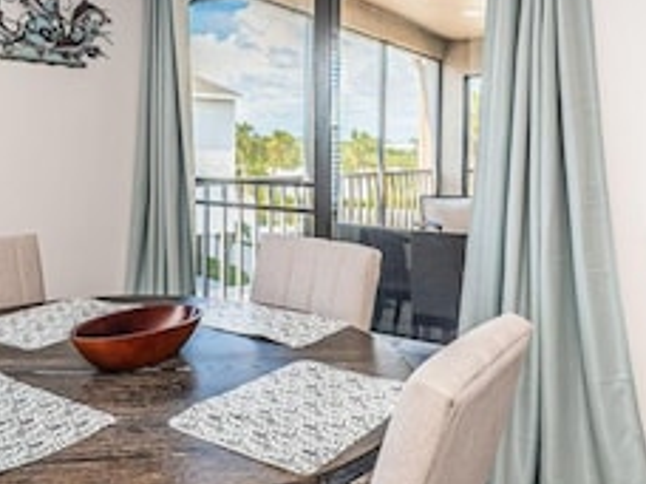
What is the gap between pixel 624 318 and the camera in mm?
2582

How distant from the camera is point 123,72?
11.2 ft

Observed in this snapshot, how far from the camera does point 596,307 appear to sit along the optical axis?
252cm

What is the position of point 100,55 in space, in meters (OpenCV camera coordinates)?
(-1.05, -0.87, 3.26)

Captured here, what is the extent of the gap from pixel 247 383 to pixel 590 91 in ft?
5.35

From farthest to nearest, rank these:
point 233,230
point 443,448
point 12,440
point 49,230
1. point 233,230
2. point 49,230
3. point 12,440
4. point 443,448

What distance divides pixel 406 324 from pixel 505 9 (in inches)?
56.1

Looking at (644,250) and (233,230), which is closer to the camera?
(644,250)

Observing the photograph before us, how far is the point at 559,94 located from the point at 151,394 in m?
1.76

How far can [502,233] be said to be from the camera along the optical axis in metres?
2.65

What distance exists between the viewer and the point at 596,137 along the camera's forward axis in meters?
2.51

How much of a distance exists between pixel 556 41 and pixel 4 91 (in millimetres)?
2096

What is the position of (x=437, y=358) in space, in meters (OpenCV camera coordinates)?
(0.16, 0.17, 1.06)

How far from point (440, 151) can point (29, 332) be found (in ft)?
7.38

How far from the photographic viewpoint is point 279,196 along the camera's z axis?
3.49m

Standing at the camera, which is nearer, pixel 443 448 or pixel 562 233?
pixel 443 448

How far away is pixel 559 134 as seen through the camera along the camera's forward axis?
8.36 ft

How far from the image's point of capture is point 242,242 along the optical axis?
3.76 m

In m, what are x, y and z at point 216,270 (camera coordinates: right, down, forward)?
(-0.59, 0.15, 3.82)

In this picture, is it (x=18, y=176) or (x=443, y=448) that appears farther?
(x=18, y=176)

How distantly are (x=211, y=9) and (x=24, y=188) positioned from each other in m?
1.32

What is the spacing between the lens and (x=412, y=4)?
3342 millimetres

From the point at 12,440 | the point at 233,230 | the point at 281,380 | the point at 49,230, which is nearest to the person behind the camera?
the point at 12,440
